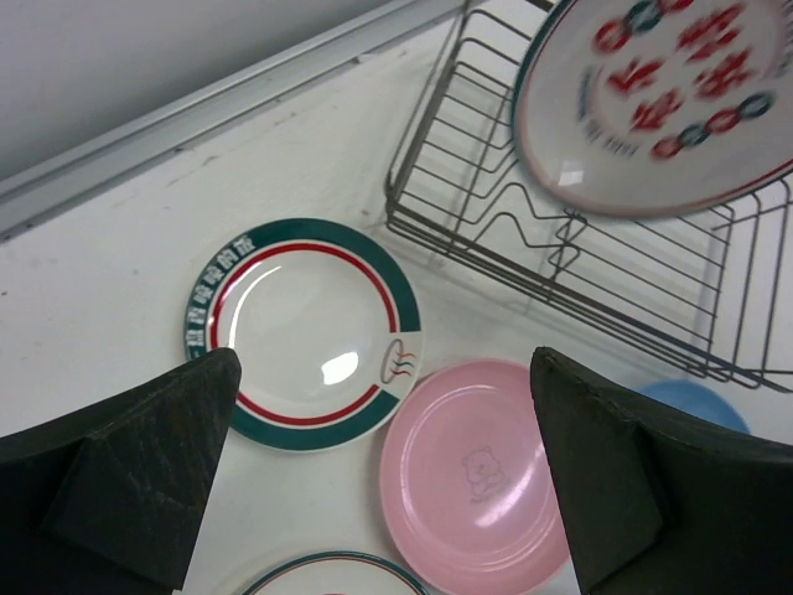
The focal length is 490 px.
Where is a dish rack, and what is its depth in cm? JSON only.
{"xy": [689, 288], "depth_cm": 52.5}
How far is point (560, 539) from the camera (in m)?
0.426
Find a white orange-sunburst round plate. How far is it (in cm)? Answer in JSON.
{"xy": [653, 105], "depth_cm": 27.9}
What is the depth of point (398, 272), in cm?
43.5
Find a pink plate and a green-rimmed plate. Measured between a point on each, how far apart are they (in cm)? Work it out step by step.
Pink plate: at (466, 486), depth ~ 42.6 cm
Green-rimmed plate: at (315, 309), depth ~ 42.8 cm
Difference in the image plane ~ 20.5 cm
Depth difference = 42.8 - 42.6 = 0.2 cm
Total distance = sqrt(difference in the image plane**2 + depth difference**2) = sqrt(20.5**2 + 0.2**2) = 20.5 cm
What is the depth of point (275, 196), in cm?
44.1
